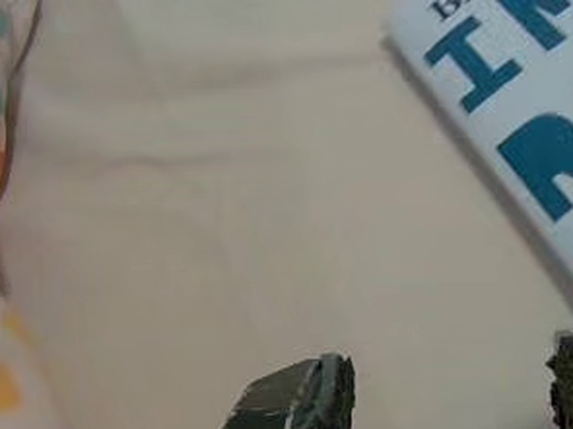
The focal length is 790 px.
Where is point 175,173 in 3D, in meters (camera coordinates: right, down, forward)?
(-0.046, -0.015, 0.334)

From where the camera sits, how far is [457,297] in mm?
249

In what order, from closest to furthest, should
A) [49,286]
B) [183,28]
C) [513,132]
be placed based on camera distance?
[513,132]
[49,286]
[183,28]

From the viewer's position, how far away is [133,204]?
1.096ft

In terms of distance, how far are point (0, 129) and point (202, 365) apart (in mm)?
170

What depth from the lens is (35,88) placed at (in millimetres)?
413

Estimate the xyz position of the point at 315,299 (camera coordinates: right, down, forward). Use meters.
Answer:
(0.010, 0.030, 0.270)

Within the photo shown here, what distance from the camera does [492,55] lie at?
11.60 inches

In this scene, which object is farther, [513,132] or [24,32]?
[24,32]

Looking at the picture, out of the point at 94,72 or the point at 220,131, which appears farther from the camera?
the point at 94,72

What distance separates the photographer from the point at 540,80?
278 mm

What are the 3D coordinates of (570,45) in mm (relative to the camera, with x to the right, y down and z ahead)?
(101, -60, 279)

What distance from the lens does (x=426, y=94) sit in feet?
0.996

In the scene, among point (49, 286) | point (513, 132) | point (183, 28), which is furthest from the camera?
point (183, 28)

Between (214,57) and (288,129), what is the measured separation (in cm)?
6.9

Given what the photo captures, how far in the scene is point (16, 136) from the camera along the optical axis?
0.395 m

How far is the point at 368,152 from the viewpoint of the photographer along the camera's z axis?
298mm

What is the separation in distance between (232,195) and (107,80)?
115 millimetres

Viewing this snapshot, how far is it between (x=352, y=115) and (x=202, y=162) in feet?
0.214

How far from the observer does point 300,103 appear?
32.8cm

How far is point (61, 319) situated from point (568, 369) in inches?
9.75

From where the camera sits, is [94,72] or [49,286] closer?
[49,286]

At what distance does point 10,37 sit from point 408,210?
0.233m
